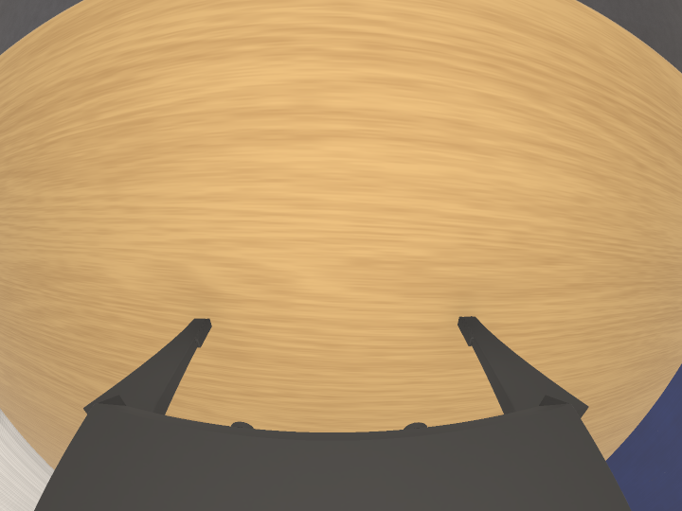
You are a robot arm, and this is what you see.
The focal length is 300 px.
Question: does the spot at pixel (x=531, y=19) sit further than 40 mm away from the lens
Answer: yes

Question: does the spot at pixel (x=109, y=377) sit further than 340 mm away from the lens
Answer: no

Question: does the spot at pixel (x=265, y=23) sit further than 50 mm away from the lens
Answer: yes

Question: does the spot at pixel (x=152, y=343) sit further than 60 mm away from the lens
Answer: yes

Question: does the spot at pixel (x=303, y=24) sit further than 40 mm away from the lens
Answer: yes

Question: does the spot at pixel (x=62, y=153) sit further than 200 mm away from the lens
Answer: no

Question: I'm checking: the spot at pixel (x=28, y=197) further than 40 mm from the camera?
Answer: yes

